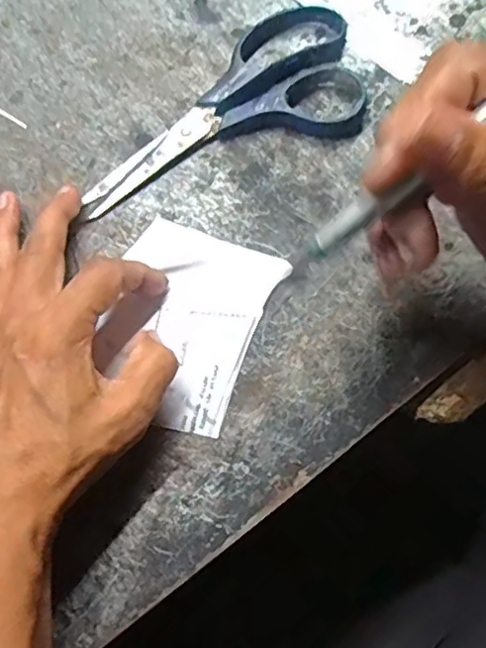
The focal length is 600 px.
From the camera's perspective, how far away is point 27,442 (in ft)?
0.769

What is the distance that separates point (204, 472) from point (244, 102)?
0.198m

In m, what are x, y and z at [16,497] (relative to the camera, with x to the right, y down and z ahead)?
(-0.089, 0.068, 0.228)

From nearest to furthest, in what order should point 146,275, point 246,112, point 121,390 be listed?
point 121,390
point 146,275
point 246,112

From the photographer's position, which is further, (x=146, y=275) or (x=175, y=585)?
(x=146, y=275)

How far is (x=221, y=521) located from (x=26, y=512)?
91 mm

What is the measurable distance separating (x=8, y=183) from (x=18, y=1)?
0.119m

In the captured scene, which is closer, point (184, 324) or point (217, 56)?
point (184, 324)

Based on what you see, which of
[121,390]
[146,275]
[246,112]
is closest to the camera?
[121,390]

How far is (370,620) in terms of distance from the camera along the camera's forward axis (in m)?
0.502

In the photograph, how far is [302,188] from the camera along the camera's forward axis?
0.332 metres

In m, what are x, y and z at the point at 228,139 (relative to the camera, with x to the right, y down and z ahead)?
(-0.009, -0.101, 0.340)

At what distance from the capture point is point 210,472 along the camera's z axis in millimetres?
285

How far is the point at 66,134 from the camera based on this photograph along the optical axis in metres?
0.338

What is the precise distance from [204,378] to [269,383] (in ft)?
0.106

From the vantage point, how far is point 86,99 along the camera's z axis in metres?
0.345

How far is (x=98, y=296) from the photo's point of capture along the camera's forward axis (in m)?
0.266

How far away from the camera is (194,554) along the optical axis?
273 millimetres

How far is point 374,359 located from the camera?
0.301m

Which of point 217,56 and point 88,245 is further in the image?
point 217,56

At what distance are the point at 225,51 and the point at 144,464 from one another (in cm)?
23.8

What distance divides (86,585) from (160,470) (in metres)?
0.062

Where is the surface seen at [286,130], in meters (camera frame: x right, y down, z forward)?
(0.023, -0.105, 0.341)
